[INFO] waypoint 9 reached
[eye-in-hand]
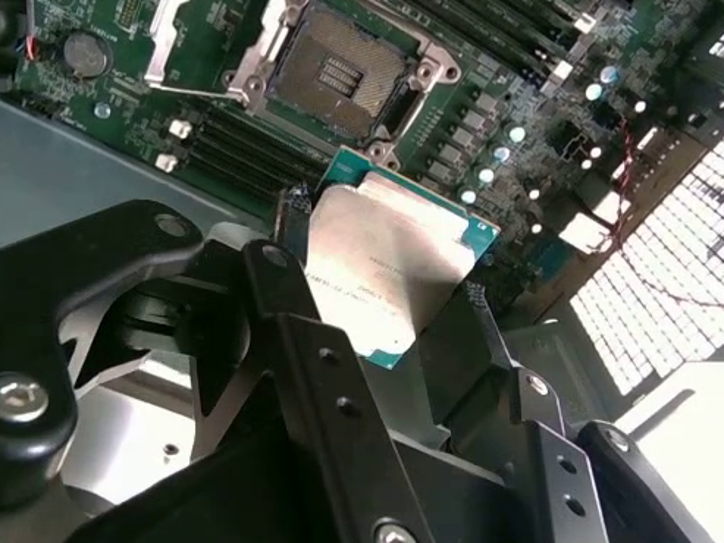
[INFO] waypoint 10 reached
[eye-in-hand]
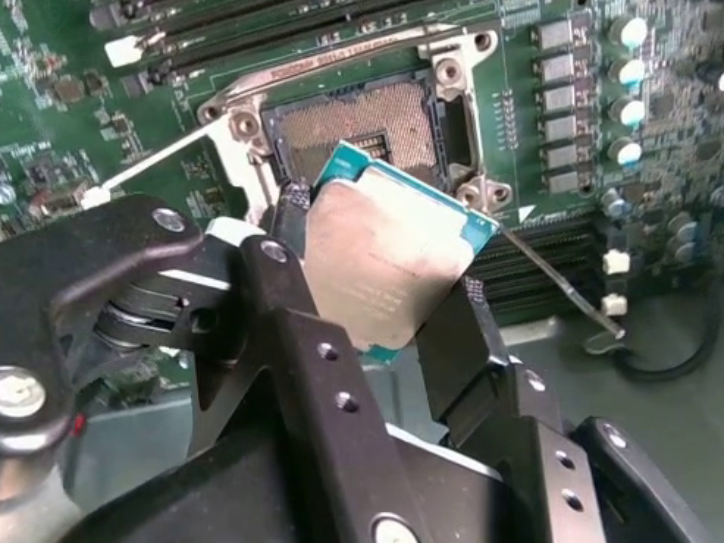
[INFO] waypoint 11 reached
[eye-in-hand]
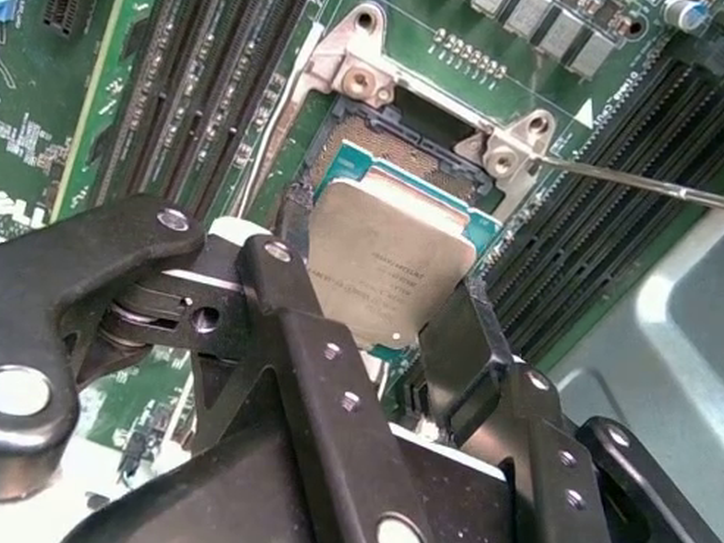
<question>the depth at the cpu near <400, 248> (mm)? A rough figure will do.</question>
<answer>147 mm.</answer>
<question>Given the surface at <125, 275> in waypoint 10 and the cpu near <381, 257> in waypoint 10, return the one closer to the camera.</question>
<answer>The surface at <125, 275> in waypoint 10.</answer>
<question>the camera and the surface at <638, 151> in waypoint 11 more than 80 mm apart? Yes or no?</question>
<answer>Yes.</answer>
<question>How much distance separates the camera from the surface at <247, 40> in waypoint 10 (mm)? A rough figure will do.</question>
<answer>187 mm.</answer>
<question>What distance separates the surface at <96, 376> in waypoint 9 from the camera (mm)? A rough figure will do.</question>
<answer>96 mm.</answer>
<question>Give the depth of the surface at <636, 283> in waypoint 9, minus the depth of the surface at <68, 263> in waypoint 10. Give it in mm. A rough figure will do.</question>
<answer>206 mm.</answer>
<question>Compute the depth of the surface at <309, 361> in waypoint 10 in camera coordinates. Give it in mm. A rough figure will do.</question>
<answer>82 mm.</answer>
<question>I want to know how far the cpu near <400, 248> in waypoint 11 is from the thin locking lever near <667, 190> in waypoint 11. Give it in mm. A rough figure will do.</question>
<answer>60 mm.</answer>
